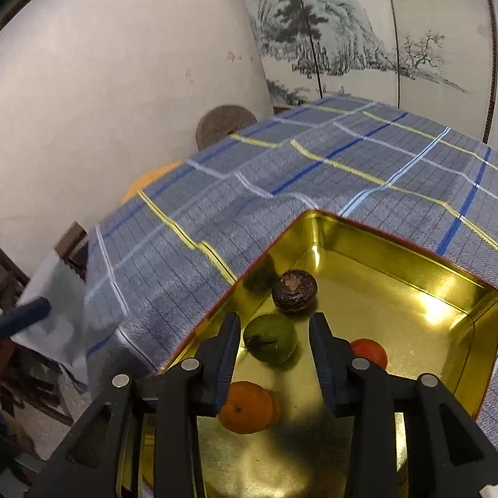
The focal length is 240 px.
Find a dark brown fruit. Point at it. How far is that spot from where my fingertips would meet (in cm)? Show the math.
Where the fingertips would meet: pixel (275, 323), depth ~ 12.9 cm
Dark brown fruit: pixel (295, 290), depth ~ 17.6 cm
Forward = object depth - fingertip depth = 17.6 - 12.9 = 4.7 cm
Right of the fingertips ~ 1.5 cm
Down from the fingertips ~ -1.3 cm
Distance = sqrt(forward**2 + right**2 + down**2) = sqrt(4.7**2 + 1.5**2 + (-1.3)**2) = 5.1 cm
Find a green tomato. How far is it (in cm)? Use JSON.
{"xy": [270, 337], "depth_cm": 14.9}
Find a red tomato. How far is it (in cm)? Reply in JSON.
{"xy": [368, 349], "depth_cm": 13.2}
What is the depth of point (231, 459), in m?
0.123
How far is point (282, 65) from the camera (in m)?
1.147
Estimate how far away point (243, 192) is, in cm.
30.2
